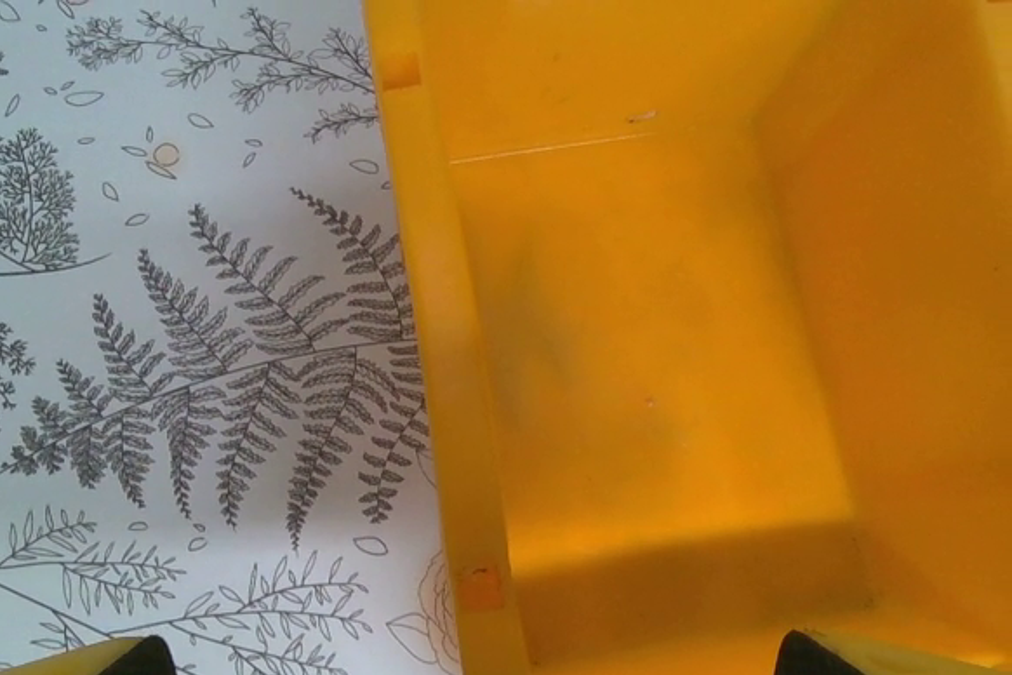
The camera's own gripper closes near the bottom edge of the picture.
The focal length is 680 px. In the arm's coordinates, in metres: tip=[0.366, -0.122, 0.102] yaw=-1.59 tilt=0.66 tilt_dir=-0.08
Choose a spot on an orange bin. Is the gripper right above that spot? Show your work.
Orange bin: at (708, 230)
Where the gripper would land: (471, 656)
Offset right in the image ≈ 0.074 m
Offset up in the image ≈ 0.106 m
Image right, in the arm's axes = (cos(yaw), sin(yaw)) = (cos(-1.59), sin(-1.59)) = (-0.019, -1.000)
Image up, in the arm's axes = (-sin(yaw), cos(yaw)) = (1.000, -0.019)
Move = offset right × image right + offset up × image up = 0.074 × (-0.019, -1.000) + 0.106 × (1.000, -0.019) = (0.105, -0.076) m
Goal = tip + move = (0.366, -0.122) + (0.105, -0.076) = (0.471, -0.198) m
Distance to move = √(0.105² + (-0.076)²) = 0.130 m
Lined up (within 0.02 m)? 0.130 ≥ 0.02, so no
